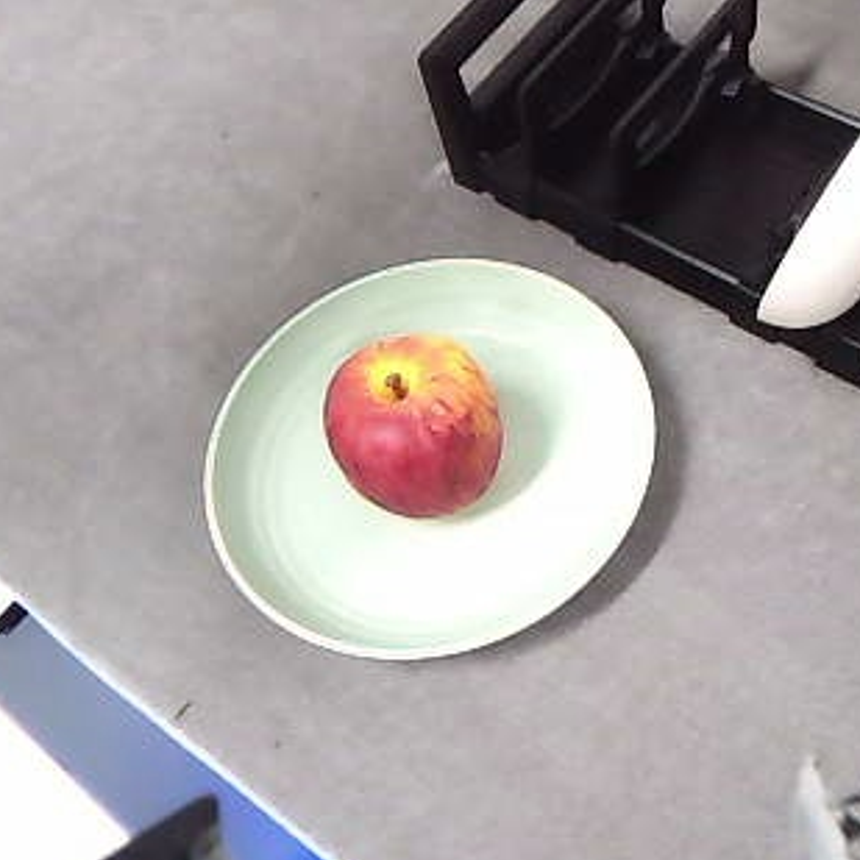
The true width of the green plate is 19.7 cm.
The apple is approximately 6.9 cm in width.
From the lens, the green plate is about 53.9 cm away.
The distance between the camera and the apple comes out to 49.2 cm.
